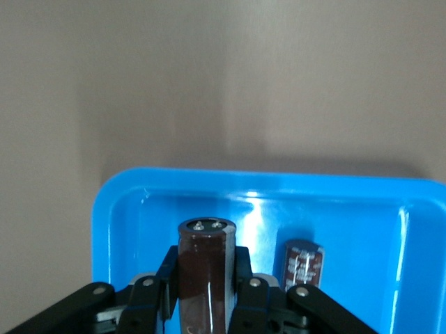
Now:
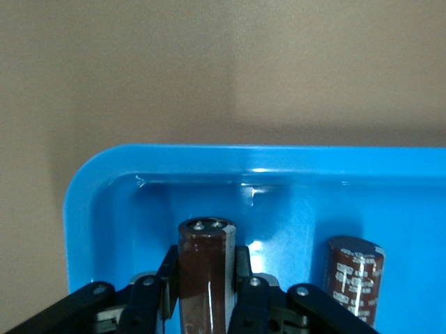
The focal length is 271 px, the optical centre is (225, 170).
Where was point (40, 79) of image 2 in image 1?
[74, 115]
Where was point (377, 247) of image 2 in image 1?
[320, 247]
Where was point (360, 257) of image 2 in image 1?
[305, 254]
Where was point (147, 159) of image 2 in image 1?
[154, 181]
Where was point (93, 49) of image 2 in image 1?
[115, 95]
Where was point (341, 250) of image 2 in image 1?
[292, 248]
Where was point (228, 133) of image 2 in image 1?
[214, 160]
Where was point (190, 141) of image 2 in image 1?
[185, 165]
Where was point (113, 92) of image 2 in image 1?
[129, 126]
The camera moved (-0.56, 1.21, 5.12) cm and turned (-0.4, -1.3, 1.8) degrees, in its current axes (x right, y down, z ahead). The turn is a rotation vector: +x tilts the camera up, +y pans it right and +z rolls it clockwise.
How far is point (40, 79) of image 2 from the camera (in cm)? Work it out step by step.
In image 1: (74, 115)
Lens distortion: small
Without the rotation = (74, 115) rotated by (0.4, 1.3, -1.8) degrees = (80, 118)
Shift in x = 80 − 40 = 40 px
Pixels from centre = 80 − 225 = -145 px
Depth = (focal length × move right − pixels from centre × move ahead) / shift = (271 × (-0.56) − (-145) × 5.12) / 40 = (-151.76 − (-742.4)) / 40 = 590.64 / 40 = 14.8 cm
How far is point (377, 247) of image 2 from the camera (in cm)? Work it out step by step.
In image 1: (320, 247)
Lens distortion: small
Without the rotation = (320, 247) rotated by (0.4, 1.3, -1.8) degrees = (329, 242)
Shift in x = 329 − 377 = -48 px
Pixels from centre = 329 − 225 = 104 px
Depth = (focal length × move right − pixels from centre × move ahead) / shift = (271 × (-0.56) − 104 × 5.12) / (-48) = (-151.76 − 532.48) / (-48) = -684.24 / (-48) = 14.3 cm
